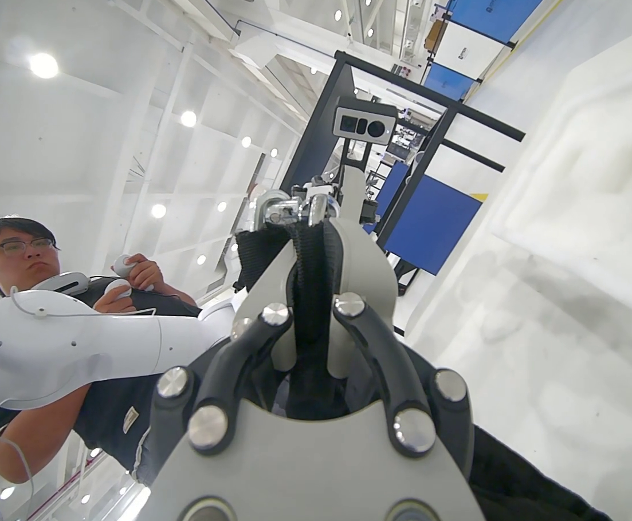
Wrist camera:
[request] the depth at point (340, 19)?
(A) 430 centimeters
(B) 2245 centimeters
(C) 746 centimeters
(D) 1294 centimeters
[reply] (A) 430 centimeters
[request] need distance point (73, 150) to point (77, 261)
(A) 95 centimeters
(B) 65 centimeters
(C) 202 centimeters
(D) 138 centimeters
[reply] (D) 138 centimeters
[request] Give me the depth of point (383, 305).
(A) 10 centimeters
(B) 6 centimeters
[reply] (A) 10 centimeters
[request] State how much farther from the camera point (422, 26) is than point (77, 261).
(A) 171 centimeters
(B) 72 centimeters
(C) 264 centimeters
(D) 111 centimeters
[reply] (D) 111 centimeters
